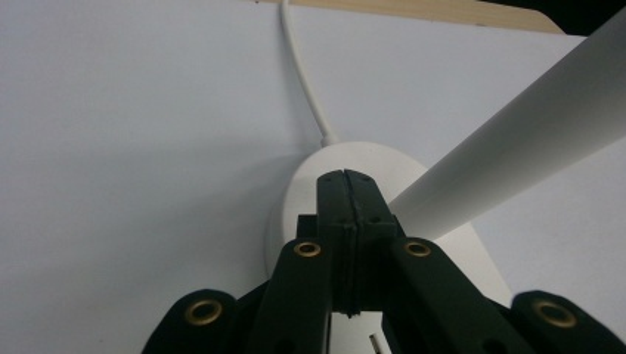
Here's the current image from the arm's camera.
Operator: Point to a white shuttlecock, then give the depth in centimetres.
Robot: I don't see any white shuttlecock in this image.
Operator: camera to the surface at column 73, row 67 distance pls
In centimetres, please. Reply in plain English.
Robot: 16.5 cm.
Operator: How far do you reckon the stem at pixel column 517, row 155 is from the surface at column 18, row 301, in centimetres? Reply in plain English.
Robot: 16.7 cm or so.
